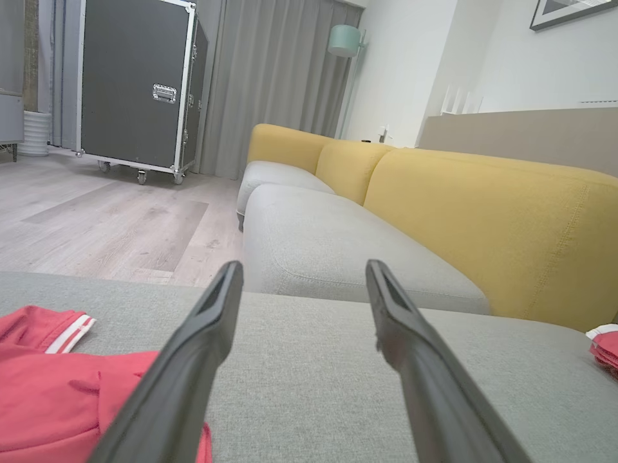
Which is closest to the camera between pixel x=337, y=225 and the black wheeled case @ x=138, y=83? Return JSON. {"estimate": "pixel x=337, y=225"}
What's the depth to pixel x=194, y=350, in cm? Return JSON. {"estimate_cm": 6.8}
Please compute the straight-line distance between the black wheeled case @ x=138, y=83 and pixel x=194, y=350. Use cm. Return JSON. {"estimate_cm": 265.1}
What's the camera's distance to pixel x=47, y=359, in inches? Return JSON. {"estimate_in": 8.3}
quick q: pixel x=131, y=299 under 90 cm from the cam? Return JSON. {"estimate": true}
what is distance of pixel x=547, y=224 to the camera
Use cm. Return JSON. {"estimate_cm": 71.9}
